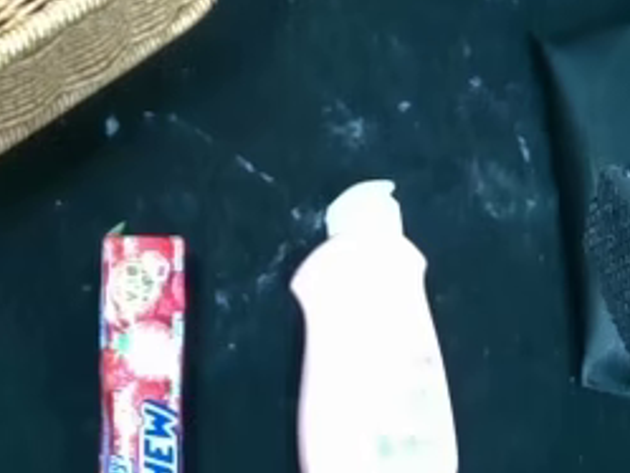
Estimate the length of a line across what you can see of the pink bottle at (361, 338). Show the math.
True span: about 4.6 cm
Edges: (306, 341), (435, 335)
Span in pixels = sqrt((435 - 306)^2 + (341 - 335)^2) = 129 px
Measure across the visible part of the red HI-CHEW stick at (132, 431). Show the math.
True span: about 2.6 cm
Edges: (102, 431), (180, 431)
Span in pixels = 180 - 102 = 78 px
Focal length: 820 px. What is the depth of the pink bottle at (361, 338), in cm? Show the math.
Depth = focal length * true span / span in pixels = 820 * 4.6 / 129 = 29.2 cm
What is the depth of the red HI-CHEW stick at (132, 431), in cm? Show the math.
Depth = focal length * true span / span in pixels = 820 * 2.6 / 78 = 27.3 cm
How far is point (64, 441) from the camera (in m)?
0.289
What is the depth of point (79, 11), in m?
0.268
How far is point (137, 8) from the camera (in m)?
0.299
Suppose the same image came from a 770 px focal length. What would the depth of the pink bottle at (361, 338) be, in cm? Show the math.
Depth = focal length * true span / span in pixels = 770 * 4.6 / 129 = 27.5 cm
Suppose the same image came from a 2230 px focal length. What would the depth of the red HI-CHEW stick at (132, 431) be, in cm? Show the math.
Depth = focal length * true span / span in pixels = 2230 * 2.6 / 78 = 74.3 cm
